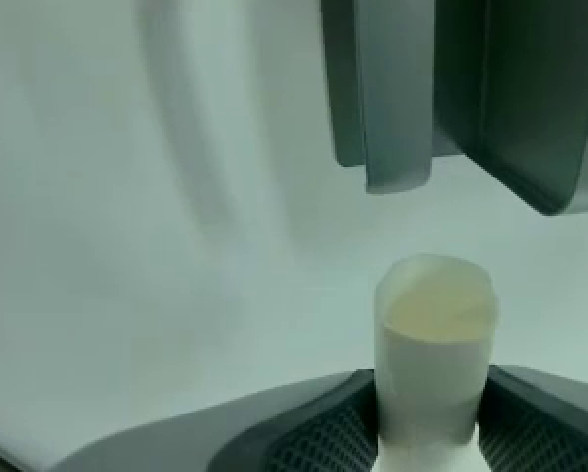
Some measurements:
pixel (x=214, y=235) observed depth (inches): 7.5
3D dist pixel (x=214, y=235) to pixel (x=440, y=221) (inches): 5.6
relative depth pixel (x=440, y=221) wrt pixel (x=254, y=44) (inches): 1.6
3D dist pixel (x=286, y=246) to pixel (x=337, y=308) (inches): 2.5
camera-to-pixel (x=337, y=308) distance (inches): 8.6
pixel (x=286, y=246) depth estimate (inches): 7.6
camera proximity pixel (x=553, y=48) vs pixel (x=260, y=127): pixel (x=553, y=48)
